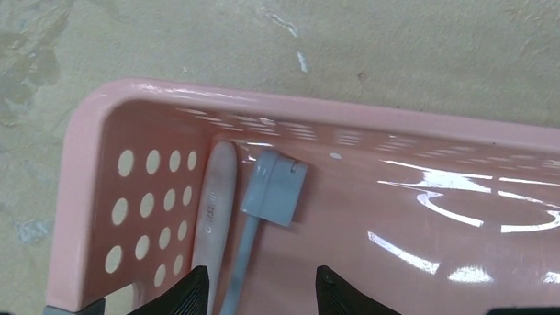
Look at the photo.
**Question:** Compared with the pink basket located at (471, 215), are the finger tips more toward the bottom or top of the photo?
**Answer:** Bottom

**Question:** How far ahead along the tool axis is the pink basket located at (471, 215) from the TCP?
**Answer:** 2.5 centimeters

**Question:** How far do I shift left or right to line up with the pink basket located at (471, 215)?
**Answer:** Right: 8.7 centimeters

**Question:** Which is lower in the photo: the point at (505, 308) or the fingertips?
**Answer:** The point at (505, 308)

